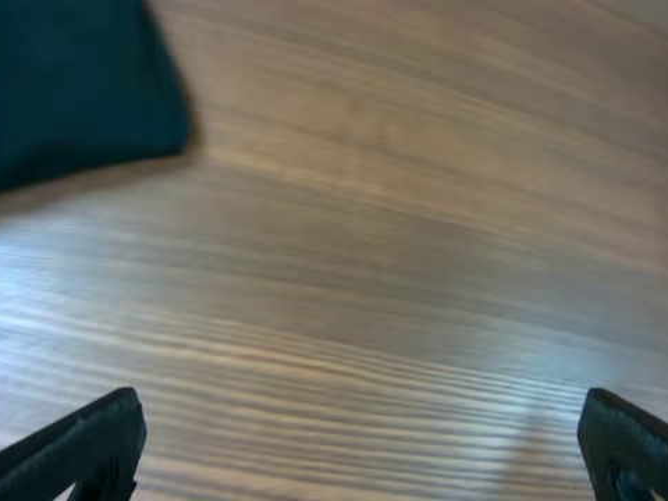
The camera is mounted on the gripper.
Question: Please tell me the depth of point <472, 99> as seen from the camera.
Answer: Around 45.3 centimetres.

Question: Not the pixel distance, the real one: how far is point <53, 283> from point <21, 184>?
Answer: 7.1 centimetres

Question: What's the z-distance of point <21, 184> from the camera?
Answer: 30.9 centimetres or so.

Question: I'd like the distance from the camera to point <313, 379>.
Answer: Roughly 31.8 centimetres.

